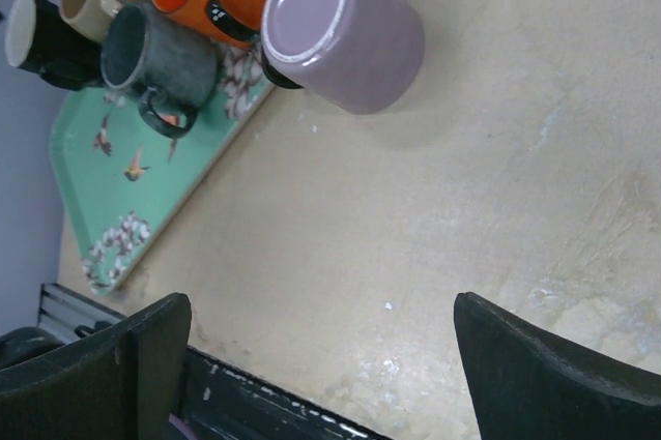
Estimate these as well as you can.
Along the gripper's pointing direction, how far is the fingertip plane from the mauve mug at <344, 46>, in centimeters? 19.3
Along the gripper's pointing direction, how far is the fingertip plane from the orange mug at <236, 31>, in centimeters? 28.7
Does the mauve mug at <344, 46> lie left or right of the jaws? right
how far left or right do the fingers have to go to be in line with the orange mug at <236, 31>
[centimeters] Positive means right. -7.1
